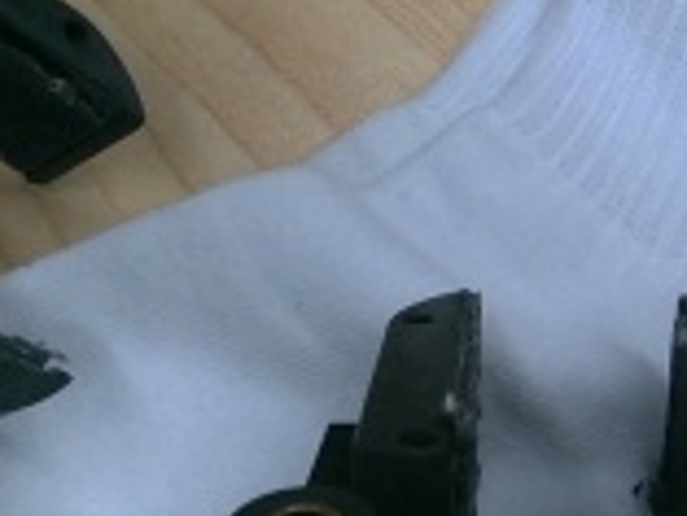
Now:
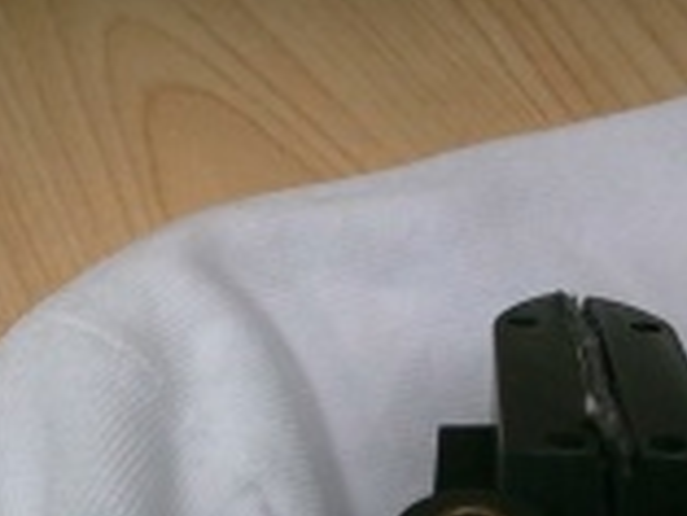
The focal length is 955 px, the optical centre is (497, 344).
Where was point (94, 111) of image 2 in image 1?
out of view
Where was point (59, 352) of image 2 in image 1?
out of view
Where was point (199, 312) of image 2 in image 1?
out of view
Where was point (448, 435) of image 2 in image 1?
on the gripper
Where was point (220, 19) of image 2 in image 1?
out of view
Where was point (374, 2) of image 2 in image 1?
out of view
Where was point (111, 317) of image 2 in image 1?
out of view
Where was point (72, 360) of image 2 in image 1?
out of view
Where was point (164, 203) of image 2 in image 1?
out of view
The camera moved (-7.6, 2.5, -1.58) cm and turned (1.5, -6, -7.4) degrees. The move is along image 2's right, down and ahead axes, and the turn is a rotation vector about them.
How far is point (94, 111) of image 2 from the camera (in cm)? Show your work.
Match in image 1: out of view, so can't triangulate
Depth by eye ≈ 13.5 cm
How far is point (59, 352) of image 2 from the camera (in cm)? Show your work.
Match in image 1: out of view, so can't triangulate
Depth by eye ≈ 11.7 cm
